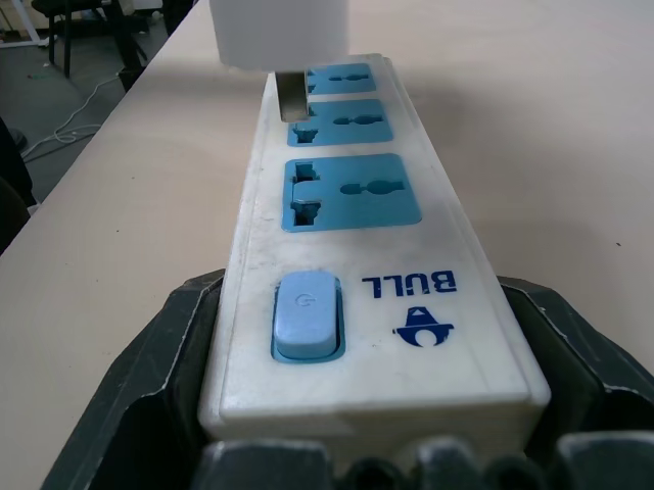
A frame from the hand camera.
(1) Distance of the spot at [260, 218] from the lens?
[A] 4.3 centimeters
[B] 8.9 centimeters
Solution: [B]
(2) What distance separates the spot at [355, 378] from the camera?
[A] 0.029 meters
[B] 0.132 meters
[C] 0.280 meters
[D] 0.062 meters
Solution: [D]
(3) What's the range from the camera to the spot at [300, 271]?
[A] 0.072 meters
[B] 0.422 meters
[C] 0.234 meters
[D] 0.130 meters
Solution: [A]
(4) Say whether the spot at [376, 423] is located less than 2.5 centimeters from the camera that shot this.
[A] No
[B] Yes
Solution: [A]
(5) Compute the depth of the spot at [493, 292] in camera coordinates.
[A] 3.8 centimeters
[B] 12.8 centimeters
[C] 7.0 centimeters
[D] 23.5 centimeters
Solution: [C]
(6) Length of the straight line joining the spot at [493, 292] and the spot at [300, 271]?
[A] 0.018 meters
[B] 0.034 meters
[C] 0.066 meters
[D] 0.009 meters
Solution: [B]
